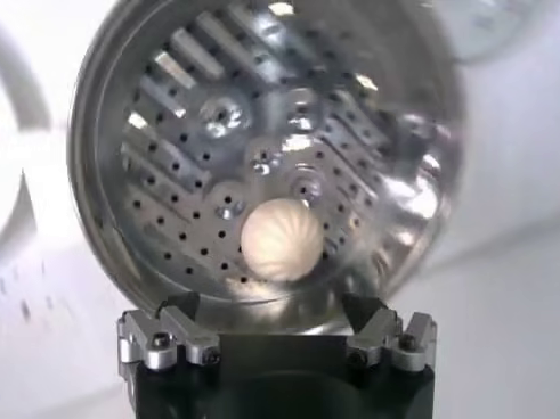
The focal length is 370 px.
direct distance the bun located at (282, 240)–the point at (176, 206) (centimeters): 10
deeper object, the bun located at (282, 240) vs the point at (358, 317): bun located at (282, 240)
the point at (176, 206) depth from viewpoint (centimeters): 34
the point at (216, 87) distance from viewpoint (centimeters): 33
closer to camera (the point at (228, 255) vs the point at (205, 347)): point at (205, 347)
